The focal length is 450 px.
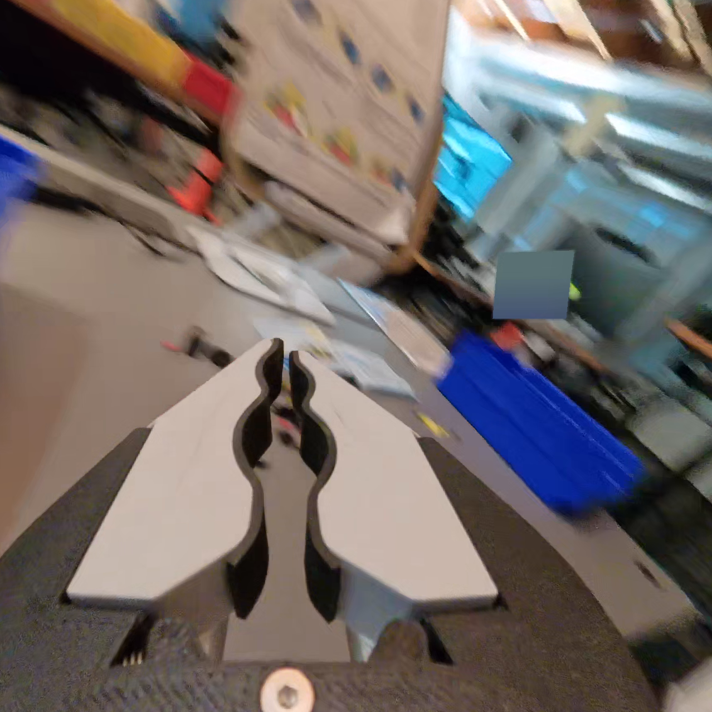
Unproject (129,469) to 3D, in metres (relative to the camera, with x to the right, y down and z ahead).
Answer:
(-0.043, 0.022, 0.079)

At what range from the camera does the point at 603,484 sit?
0.640 meters

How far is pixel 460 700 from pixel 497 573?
0.074 ft

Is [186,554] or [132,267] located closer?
[186,554]

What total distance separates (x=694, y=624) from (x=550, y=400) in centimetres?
38.1

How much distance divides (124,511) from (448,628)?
0.054 meters

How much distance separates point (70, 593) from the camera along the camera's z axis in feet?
0.186

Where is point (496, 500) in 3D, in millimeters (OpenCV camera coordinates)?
(24, 26, 83)

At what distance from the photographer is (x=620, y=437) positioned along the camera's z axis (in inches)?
134.03

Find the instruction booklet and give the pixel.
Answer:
[344, 356]

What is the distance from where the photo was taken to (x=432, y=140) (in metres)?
0.722

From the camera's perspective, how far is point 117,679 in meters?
0.045

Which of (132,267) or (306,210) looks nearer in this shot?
(132,267)

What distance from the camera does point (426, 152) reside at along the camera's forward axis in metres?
0.716

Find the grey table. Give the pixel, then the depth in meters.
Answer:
[84, 298], 0.380 meters

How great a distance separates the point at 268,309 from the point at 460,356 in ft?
1.113

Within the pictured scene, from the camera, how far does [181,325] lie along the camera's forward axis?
448 mm

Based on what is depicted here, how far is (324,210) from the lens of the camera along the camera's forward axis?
0.617 metres
